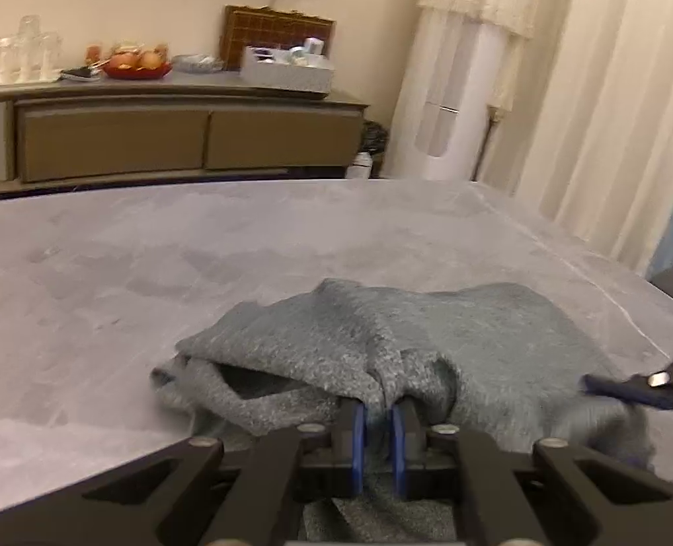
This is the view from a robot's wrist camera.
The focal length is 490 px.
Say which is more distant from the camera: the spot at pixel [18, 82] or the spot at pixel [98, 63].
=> the spot at pixel [98, 63]
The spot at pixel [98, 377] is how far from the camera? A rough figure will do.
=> 33 centimetres
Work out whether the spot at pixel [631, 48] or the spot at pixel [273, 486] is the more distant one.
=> the spot at pixel [631, 48]
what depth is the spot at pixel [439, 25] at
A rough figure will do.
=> 173 centimetres
